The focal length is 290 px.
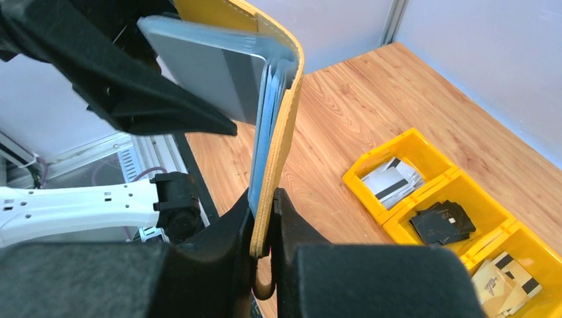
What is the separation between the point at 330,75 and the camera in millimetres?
798

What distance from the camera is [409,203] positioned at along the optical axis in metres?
0.498

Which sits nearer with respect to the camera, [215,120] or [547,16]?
[215,120]

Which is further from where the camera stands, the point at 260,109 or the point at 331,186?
the point at 331,186

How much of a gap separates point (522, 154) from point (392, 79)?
0.350 m

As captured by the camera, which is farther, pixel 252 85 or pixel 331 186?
pixel 331 186

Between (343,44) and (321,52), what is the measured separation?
79mm

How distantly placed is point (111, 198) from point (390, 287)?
44.8cm

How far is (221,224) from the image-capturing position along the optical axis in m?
0.094

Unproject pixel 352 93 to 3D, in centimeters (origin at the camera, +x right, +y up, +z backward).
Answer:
(19.9, 17.0, -75.8)

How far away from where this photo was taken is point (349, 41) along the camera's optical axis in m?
0.839

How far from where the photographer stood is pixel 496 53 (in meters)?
0.653

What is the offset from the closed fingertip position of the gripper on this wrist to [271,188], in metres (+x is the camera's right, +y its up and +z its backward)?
(0.004, 0.009, 0.052)

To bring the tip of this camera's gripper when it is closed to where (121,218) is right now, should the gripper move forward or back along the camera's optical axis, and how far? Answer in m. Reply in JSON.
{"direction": "forward", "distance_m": 0.256}

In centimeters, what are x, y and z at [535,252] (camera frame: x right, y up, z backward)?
(42.6, -15.8, -46.8)

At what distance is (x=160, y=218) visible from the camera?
430 mm

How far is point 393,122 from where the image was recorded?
0.701m

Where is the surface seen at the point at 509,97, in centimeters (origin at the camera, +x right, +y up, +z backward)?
(54.6, 14.3, -66.7)

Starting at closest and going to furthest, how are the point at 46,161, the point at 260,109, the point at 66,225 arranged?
the point at 260,109, the point at 66,225, the point at 46,161

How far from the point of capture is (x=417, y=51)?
0.841 meters

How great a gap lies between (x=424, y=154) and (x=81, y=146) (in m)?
0.769

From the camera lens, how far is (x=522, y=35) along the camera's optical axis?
1.958 ft

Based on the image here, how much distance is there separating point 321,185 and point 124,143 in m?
0.473

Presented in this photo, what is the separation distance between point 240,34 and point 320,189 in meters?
0.509

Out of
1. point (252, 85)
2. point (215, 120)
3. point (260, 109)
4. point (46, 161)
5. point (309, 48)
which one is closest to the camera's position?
point (260, 109)

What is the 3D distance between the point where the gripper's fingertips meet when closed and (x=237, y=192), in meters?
0.462

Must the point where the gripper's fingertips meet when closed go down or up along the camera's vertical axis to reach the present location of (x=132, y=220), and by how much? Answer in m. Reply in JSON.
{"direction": "down", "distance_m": 0.074}
